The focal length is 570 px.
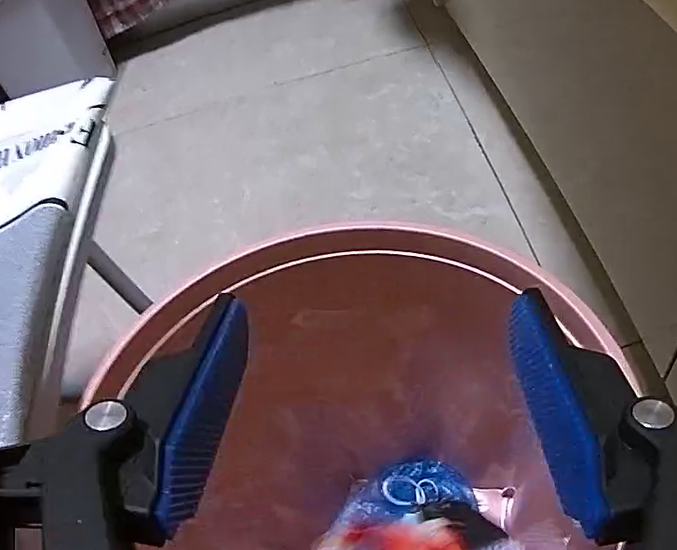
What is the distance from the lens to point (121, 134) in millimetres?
938

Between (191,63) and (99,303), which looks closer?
(99,303)

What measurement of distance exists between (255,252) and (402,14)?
800 mm

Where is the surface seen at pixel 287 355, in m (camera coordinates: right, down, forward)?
(-0.030, 0.047, 0.332)

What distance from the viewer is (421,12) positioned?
92.4cm

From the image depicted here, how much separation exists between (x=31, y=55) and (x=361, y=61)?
0.587 meters

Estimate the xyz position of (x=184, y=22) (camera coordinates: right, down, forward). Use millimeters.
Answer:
(-336, -522, 1100)

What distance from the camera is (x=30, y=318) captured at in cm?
23.7

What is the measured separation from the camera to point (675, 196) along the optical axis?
10.69 inches

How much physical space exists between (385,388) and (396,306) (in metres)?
0.079

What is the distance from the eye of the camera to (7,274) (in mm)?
261

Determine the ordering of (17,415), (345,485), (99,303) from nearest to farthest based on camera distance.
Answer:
(17,415) < (345,485) < (99,303)

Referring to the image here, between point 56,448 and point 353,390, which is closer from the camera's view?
point 56,448

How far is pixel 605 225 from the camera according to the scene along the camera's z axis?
1.321 ft

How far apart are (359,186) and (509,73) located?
251 mm

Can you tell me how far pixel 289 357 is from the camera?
0.335m

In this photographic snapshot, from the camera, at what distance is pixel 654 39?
23.2 centimetres
